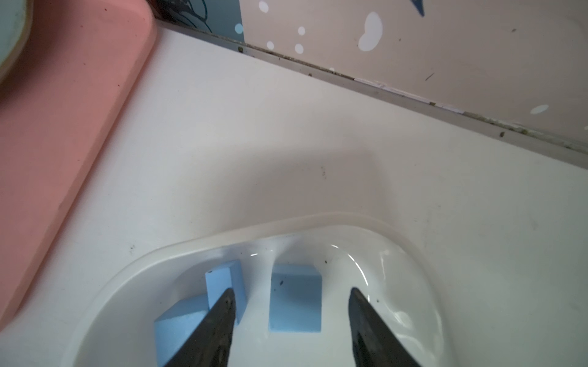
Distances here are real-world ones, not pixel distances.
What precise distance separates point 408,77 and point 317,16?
97 millimetres

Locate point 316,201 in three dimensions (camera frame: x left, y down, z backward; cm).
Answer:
(-1.9, 1.5, -15.9)

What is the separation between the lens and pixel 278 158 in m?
0.17

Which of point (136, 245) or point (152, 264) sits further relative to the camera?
point (136, 245)

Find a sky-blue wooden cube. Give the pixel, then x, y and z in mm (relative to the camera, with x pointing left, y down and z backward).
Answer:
[294,302], at (-1, 64, -118)

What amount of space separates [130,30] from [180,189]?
0.454ft

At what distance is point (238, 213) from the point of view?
0.15m

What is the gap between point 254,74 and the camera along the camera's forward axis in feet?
0.59

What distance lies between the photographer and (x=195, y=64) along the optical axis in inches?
6.99

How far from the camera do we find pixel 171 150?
163 mm

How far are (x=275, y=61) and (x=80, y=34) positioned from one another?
16.6 cm

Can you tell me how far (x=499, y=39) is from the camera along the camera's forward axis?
0.478 ft

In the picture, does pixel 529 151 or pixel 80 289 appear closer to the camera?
pixel 80 289

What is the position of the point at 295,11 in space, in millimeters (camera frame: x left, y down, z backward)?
(-3, -130, -169)

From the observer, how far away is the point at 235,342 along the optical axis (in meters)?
0.14

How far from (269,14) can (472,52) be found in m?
0.16

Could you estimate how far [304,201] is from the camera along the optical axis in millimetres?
159
